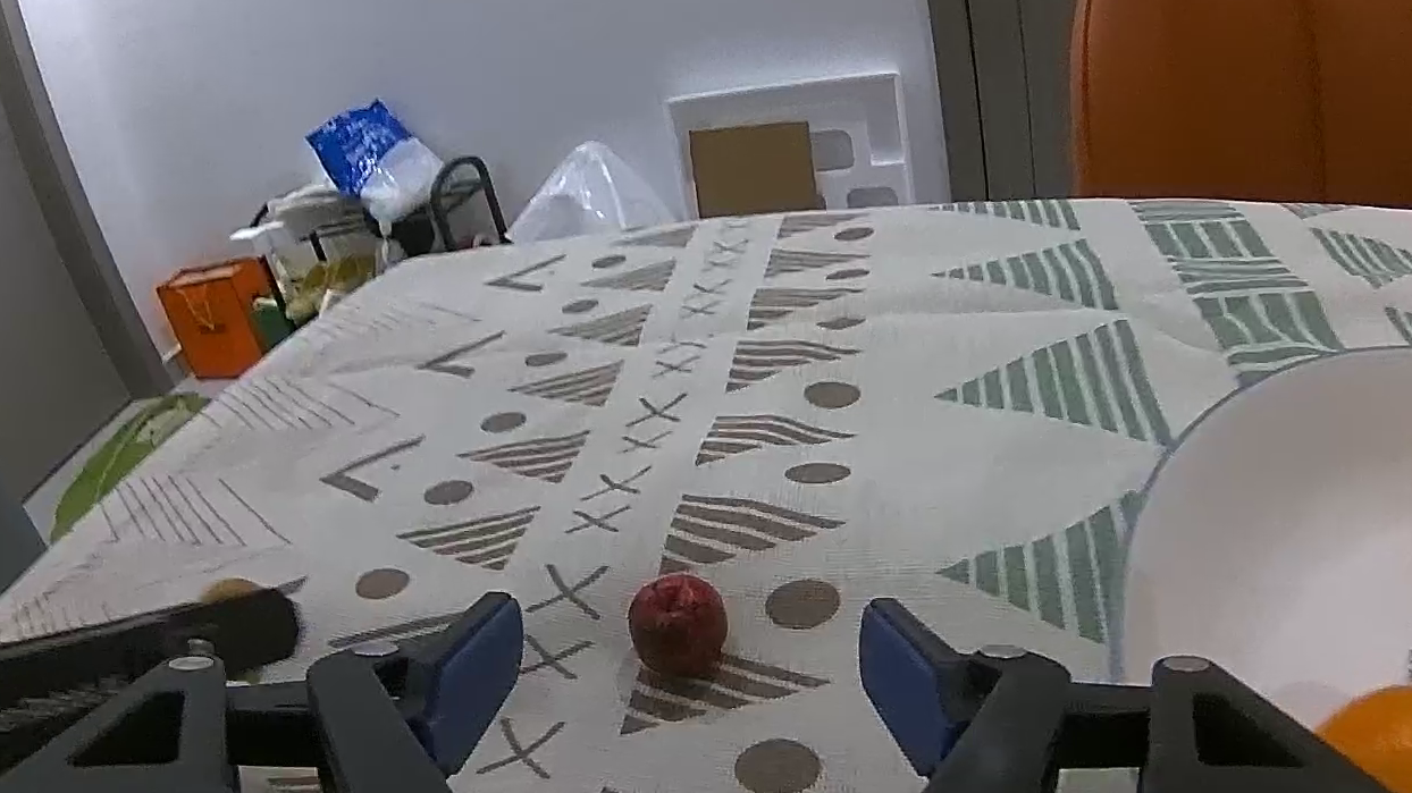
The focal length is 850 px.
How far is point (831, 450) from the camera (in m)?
0.261
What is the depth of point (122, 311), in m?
2.268
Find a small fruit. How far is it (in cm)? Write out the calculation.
Location: (677, 624)
Opposite edges: (678, 573), (678, 678)
Span in the image = 678 − 573 = 105 px
Real span ≈ 2.6 cm
Distance = focal length × real span ÷ span in the image = 850 × 2.6 ÷ 105 = 21.0 cm
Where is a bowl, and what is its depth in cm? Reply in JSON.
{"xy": [1267, 477], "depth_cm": 17.2}
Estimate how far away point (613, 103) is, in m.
1.691
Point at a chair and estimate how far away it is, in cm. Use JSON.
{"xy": [1312, 57], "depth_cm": 49.9}
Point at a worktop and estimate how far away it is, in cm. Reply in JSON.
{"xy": [892, 363], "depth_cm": 29.5}
